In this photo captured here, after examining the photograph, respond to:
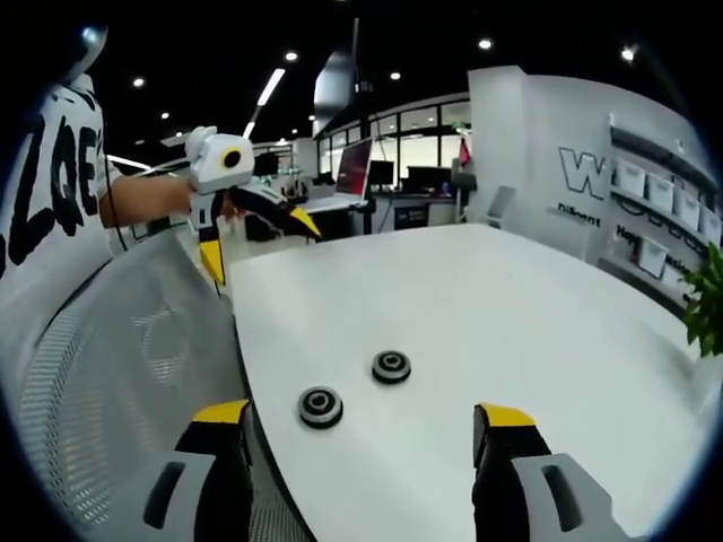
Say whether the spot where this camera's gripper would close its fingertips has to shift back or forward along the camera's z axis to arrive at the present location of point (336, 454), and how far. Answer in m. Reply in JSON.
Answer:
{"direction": "forward", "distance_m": 0.047}

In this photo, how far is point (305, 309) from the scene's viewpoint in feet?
1.26

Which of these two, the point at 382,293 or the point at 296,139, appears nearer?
the point at 382,293

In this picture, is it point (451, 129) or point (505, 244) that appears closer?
point (505, 244)

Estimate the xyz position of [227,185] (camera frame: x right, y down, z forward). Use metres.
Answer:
(-0.164, -0.121, 0.235)

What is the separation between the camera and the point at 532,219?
5.469 ft

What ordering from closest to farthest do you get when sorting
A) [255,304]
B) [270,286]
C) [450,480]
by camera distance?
[450,480] → [255,304] → [270,286]

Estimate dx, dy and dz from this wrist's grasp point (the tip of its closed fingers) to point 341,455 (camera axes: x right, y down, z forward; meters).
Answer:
(-0.024, 0.088, 0.047)

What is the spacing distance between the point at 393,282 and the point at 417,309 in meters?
0.11

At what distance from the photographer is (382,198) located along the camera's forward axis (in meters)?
1.92

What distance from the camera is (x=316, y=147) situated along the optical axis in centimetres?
425.8

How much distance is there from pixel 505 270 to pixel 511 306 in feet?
0.66

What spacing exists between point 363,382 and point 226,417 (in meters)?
0.19

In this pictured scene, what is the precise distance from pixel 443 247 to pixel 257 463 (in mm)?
699

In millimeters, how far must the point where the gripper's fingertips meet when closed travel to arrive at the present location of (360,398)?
121

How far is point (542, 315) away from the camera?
1.198 ft

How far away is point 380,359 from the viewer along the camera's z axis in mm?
261

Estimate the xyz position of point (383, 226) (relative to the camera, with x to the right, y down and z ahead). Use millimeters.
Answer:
(164, -512, 2003)

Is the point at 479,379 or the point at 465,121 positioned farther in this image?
the point at 465,121

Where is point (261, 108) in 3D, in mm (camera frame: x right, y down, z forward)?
(-1604, -2765, 2707)

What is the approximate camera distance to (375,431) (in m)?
0.20

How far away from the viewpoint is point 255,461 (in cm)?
16.3

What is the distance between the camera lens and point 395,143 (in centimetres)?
342.7

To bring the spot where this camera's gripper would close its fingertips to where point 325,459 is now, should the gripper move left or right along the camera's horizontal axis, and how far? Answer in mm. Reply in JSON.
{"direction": "left", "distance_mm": 38}

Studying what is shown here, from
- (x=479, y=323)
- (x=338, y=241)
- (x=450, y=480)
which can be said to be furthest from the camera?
(x=338, y=241)

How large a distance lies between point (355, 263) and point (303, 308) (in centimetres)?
22.0

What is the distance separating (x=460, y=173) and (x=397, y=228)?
93.6 cm
